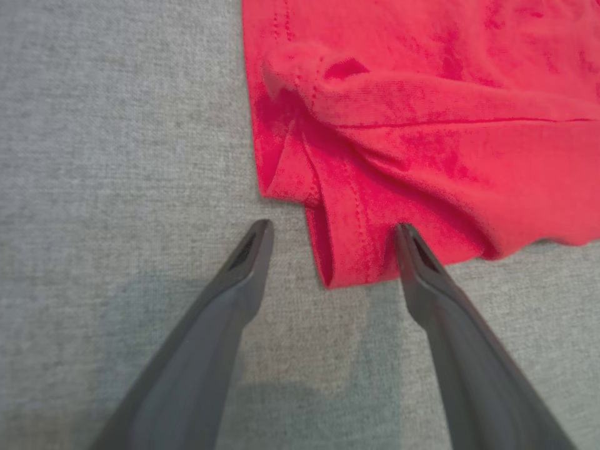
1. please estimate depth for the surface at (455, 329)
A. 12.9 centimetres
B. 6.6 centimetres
B
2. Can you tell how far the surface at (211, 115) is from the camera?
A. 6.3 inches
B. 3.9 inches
B
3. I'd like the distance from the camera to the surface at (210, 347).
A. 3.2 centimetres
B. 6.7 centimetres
B
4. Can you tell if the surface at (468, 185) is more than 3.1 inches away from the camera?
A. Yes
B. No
A
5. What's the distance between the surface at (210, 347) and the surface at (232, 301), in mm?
11 millimetres
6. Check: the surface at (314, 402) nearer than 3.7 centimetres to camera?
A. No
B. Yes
A
